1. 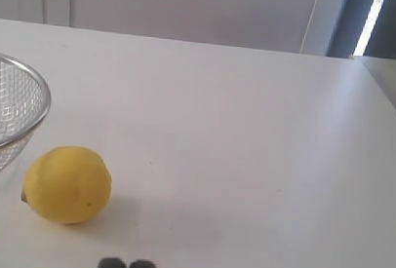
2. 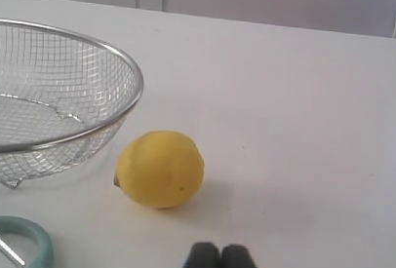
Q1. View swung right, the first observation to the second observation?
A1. no

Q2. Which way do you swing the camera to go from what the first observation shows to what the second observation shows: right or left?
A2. left

